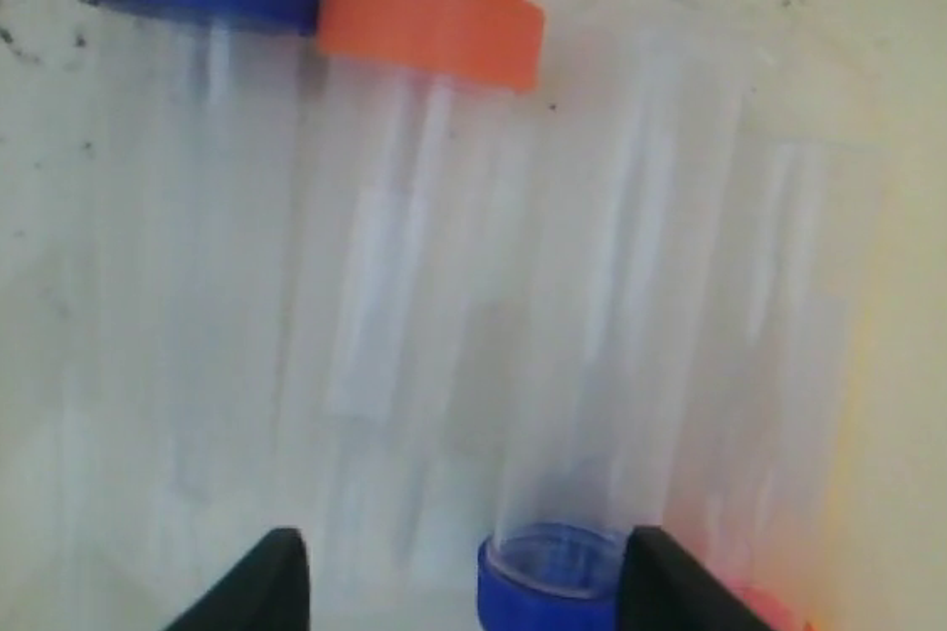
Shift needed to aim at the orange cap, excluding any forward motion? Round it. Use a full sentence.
The horizontal and vertical correction to target the orange cap is 0 inches left and 3 inches up.
